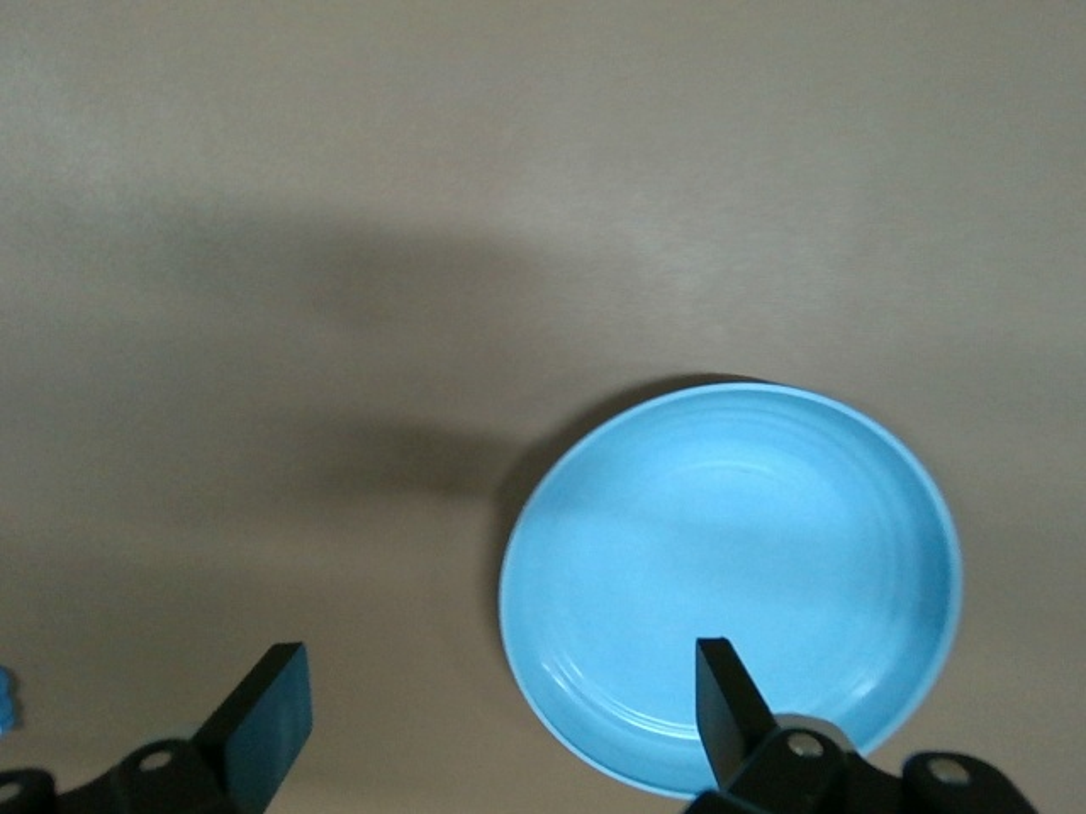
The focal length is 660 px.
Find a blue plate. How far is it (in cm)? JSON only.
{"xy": [755, 516], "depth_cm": 29.2}
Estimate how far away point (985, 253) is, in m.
0.273
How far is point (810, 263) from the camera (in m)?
0.274
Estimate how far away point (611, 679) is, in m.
0.307
